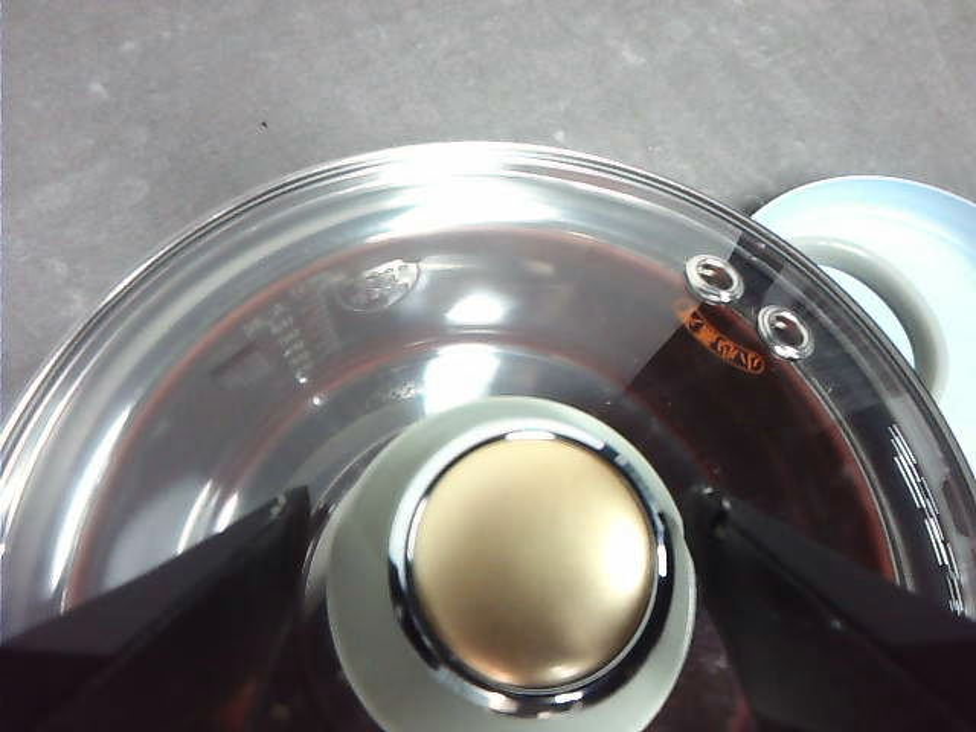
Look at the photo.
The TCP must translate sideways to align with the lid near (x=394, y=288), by 1.2 in to the left.
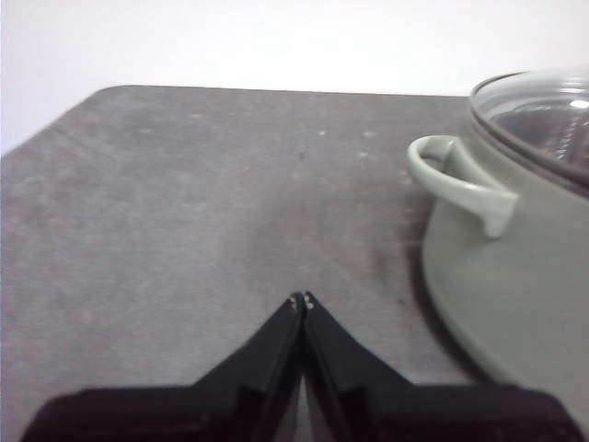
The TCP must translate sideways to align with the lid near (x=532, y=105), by 6.6 in to the right.
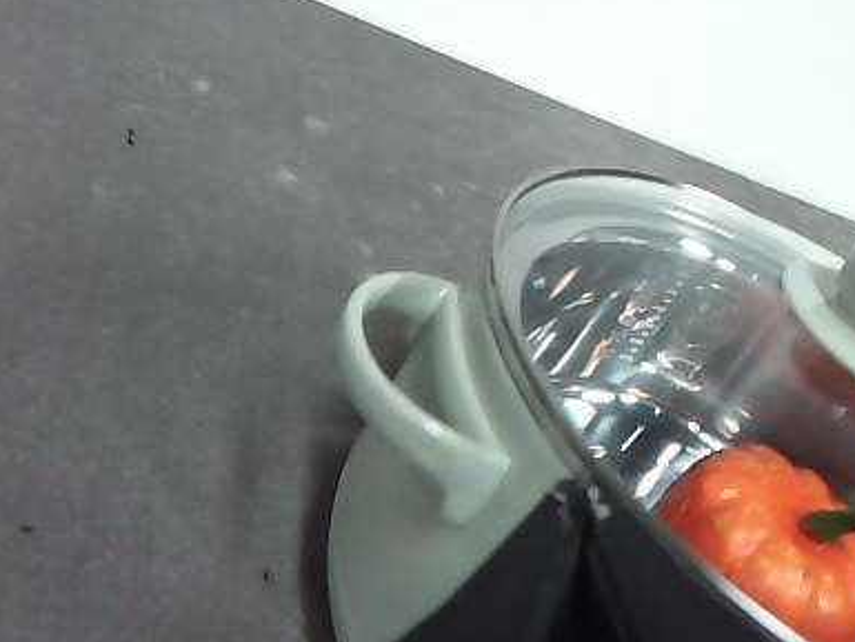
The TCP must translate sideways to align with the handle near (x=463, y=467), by 1.1 in to the left.
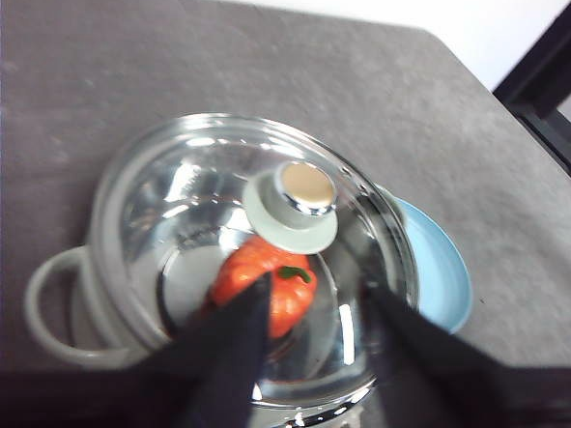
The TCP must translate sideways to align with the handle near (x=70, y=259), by 5.8 in to the left.
